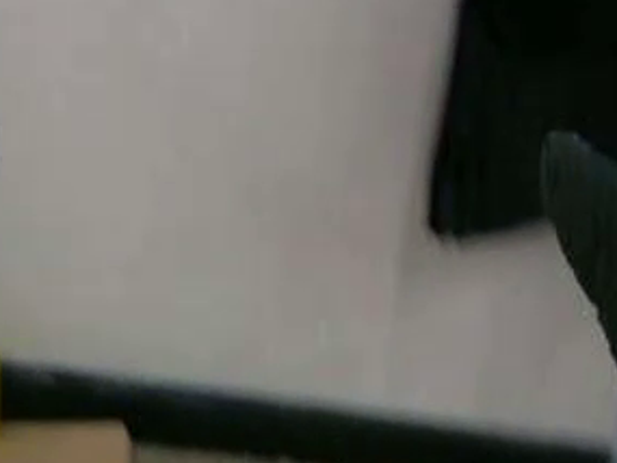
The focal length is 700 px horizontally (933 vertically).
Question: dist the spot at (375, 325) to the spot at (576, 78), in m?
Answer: 0.212 m

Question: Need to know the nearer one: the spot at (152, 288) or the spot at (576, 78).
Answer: the spot at (576, 78)

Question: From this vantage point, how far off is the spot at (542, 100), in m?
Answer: 0.418 m

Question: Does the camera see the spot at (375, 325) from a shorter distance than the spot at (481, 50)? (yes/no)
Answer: no

